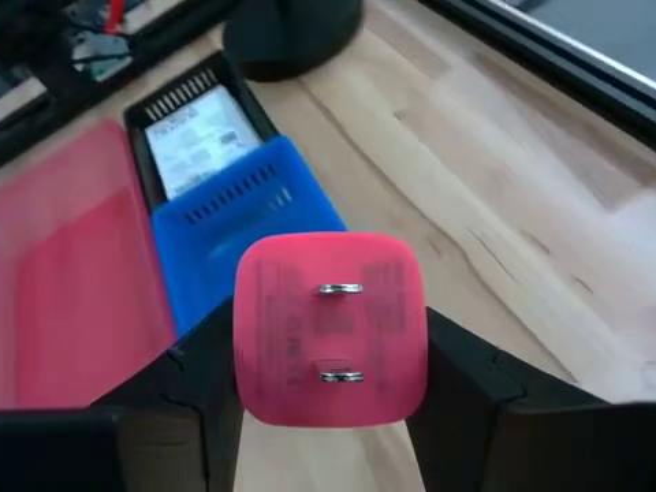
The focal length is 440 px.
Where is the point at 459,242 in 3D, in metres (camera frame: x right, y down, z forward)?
(0.082, -0.002, 0.290)

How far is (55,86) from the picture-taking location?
50.0cm

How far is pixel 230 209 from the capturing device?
0.322m

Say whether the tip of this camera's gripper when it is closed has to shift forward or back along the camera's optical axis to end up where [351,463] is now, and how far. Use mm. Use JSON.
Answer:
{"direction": "forward", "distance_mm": 132}

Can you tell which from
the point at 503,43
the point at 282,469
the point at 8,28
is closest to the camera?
the point at 282,469

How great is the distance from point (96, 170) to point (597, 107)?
1.322 feet

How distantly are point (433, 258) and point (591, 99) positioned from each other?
0.151m

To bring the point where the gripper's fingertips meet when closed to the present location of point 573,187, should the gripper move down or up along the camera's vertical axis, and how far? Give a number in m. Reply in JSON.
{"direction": "up", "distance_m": 0.053}

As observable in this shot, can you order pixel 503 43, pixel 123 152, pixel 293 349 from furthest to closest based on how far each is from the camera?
pixel 123 152 > pixel 503 43 > pixel 293 349

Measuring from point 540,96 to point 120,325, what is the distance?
1.168 ft

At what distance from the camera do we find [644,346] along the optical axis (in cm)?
23.3

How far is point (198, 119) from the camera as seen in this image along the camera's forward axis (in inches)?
14.87

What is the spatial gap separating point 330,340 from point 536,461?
0.036 metres

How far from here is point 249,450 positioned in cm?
26.0

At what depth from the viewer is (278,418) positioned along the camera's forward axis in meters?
0.080

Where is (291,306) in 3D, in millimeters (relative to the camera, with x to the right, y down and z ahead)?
(-7, 11, 83)

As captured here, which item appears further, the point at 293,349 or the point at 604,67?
the point at 604,67

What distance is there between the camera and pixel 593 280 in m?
0.255

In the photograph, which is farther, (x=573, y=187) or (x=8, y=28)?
(x=8, y=28)

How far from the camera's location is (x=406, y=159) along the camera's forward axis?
33.8 cm

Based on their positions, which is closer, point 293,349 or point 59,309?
point 293,349

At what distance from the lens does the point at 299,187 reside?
1.047 ft

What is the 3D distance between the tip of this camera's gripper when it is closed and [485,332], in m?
0.174

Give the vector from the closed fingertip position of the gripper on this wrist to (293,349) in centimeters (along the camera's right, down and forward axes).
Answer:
(-0.6, 0.1, -2.9)

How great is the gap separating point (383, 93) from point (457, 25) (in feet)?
0.298

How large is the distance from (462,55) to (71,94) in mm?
442

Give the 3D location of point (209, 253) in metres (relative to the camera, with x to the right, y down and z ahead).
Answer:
(-0.091, 0.006, 0.334)
